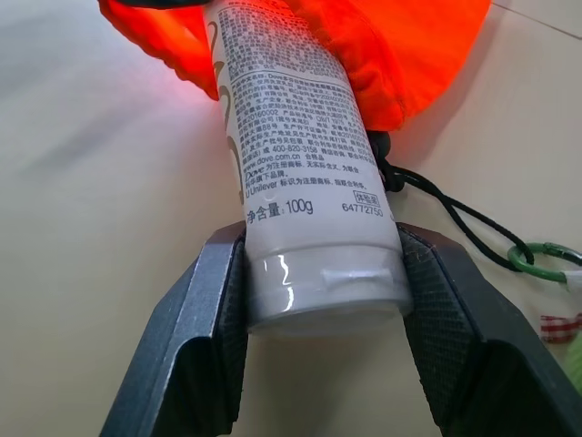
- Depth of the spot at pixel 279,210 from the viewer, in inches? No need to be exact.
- Approximately 3 in.
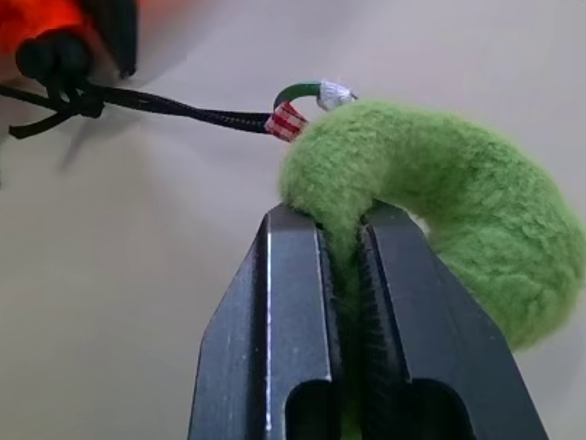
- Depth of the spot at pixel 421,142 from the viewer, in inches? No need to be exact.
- Approximately 4 in.
